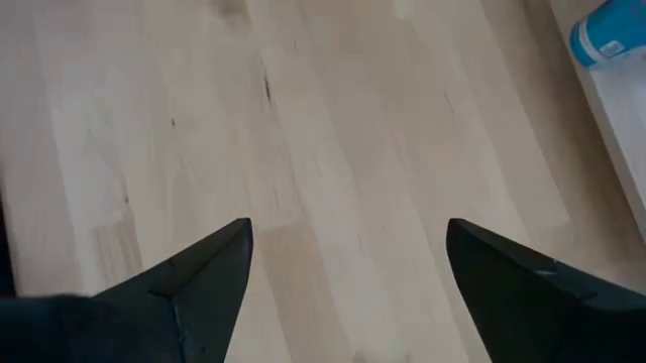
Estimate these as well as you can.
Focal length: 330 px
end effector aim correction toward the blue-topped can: 21.5 centimetres right, 7.5 centimetres up
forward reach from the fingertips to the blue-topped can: 18.5 centimetres
